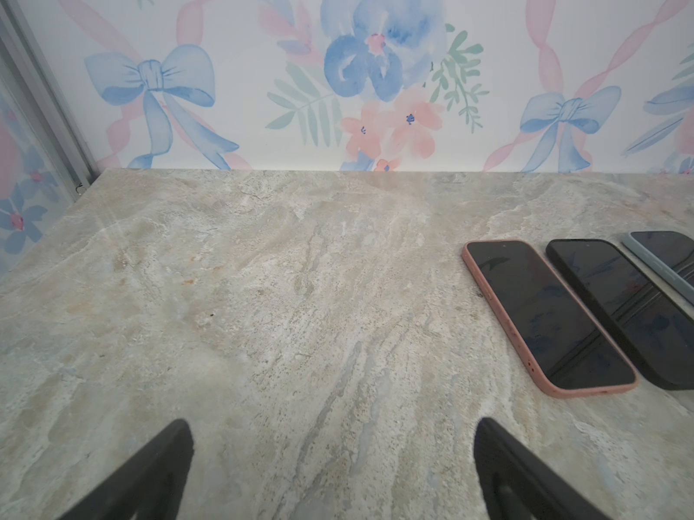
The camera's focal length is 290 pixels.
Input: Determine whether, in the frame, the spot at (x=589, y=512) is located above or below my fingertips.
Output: Below.
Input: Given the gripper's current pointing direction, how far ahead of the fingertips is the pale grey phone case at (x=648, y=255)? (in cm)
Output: 21.1 centimeters.
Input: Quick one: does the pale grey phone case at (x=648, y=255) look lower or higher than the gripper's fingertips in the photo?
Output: Higher.
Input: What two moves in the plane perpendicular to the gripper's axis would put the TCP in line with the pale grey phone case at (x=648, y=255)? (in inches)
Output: Right: 13.1 inches and down: 1.5 inches.
